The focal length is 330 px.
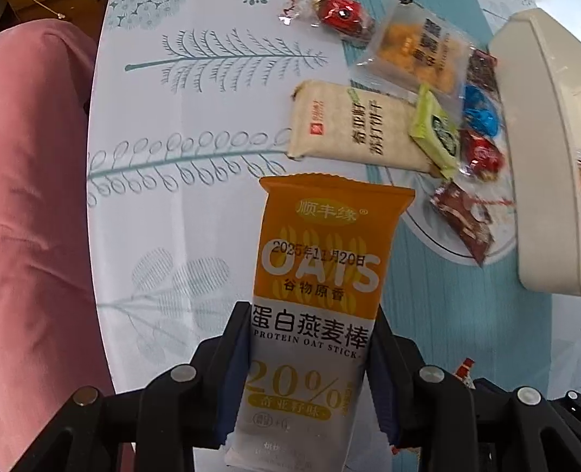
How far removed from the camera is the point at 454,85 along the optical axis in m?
0.24

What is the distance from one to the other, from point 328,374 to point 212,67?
0.23m

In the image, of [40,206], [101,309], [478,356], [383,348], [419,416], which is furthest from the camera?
[40,206]

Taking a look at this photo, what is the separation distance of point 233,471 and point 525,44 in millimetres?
476

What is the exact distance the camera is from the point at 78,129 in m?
0.43

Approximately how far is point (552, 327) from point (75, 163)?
0.68m

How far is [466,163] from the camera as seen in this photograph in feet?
0.83

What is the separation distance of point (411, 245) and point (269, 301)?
182mm

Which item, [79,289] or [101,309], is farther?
[79,289]

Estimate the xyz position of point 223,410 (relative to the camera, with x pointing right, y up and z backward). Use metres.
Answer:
(-0.017, -0.043, -0.073)

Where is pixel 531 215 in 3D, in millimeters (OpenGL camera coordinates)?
(233, 18, -262)

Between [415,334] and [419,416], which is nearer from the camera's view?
[419,416]

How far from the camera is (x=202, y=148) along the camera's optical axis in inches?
8.85

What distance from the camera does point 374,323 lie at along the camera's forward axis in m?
0.10

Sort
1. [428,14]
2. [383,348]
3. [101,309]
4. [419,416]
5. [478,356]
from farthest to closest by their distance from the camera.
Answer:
[478,356] > [428,14] > [101,309] > [383,348] > [419,416]

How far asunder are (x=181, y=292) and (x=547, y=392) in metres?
0.42

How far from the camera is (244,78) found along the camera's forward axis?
0.24 m

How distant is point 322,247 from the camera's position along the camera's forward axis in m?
0.10

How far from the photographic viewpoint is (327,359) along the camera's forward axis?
0.326 ft

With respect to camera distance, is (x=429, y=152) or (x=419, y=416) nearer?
(x=419, y=416)

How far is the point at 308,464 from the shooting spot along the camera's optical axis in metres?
0.10

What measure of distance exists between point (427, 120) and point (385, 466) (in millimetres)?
288

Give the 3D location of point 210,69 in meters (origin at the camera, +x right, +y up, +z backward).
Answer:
(-0.063, 0.128, -0.231)
